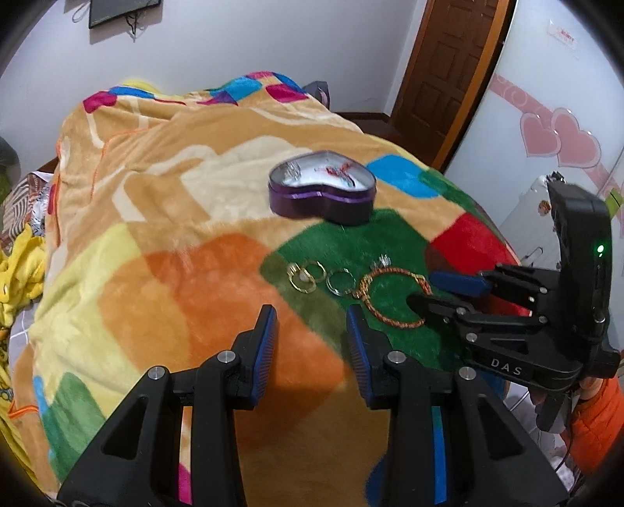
Planning a pinch grasp on the purple heart-shaped tin near (328, 185): how wide is it?
A) 2.5 inches B) 9.2 inches C) 3.9 inches D) 6.0 inches
C)
Which is the far one, the purple heart-shaped tin near (328, 185) or the patchwork blanket near (167, 245)?
A) the purple heart-shaped tin B) the patchwork blanket
A)
Length of the straight line joining the patchwork blanket near (167, 245) and the purple heart-shaped tin near (328, 185)?
A) 5.5 inches B) 14.2 inches C) 8.9 inches
A)
